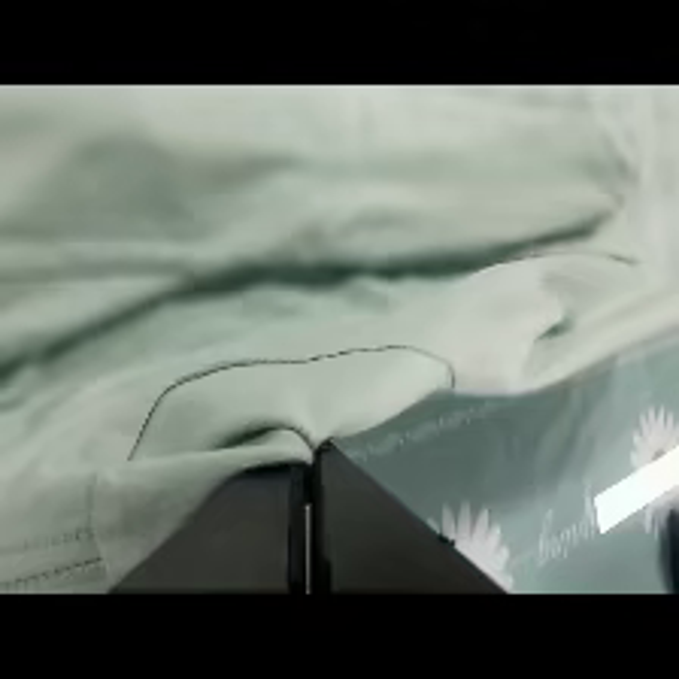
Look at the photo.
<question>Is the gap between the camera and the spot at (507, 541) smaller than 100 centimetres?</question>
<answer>yep</answer>
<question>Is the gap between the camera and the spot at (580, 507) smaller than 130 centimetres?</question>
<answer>yep</answer>
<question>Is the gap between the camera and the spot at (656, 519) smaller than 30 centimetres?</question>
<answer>nope</answer>
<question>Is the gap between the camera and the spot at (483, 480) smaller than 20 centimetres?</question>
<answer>nope</answer>
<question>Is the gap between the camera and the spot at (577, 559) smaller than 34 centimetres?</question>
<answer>nope</answer>
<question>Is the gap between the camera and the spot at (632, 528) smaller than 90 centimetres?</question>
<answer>yep</answer>
